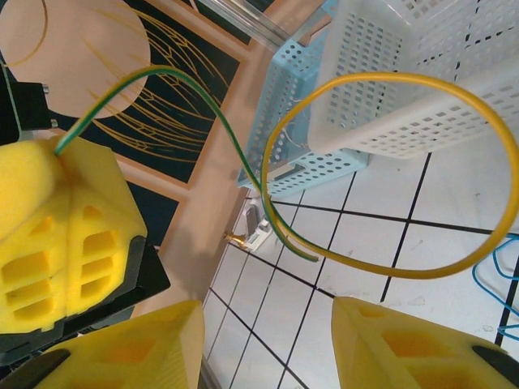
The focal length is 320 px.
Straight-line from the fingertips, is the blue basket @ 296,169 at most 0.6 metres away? Yep.
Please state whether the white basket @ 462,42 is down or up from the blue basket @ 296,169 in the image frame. Up.
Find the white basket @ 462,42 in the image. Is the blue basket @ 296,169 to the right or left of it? Left.
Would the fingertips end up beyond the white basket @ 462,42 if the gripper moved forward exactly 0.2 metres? Nope.
